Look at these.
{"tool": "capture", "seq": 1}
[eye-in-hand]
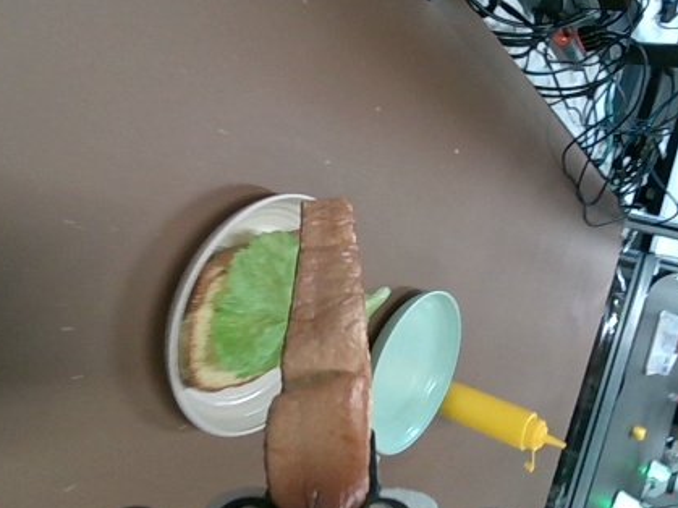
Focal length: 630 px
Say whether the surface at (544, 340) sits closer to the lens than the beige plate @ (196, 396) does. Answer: no
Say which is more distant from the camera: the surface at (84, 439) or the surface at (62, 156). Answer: the surface at (84, 439)
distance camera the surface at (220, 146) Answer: 0.450 meters
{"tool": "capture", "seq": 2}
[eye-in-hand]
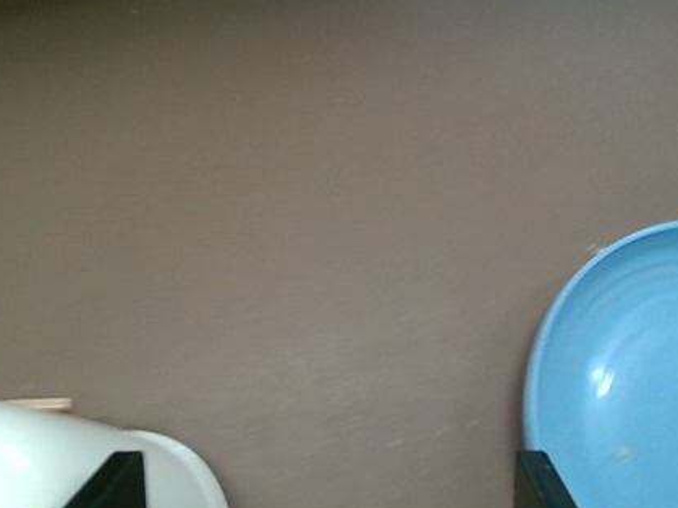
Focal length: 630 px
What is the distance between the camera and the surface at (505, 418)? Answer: 0.294 meters
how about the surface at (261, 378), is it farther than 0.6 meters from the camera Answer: no
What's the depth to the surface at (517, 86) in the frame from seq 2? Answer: 0.362 meters
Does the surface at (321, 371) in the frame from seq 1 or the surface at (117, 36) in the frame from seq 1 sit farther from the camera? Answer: the surface at (117, 36) in the frame from seq 1
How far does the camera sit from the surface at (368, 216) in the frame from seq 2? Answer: 0.332 meters
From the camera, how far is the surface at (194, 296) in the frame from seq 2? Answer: 0.317 meters
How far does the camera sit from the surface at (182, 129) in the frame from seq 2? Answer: 0.352 meters
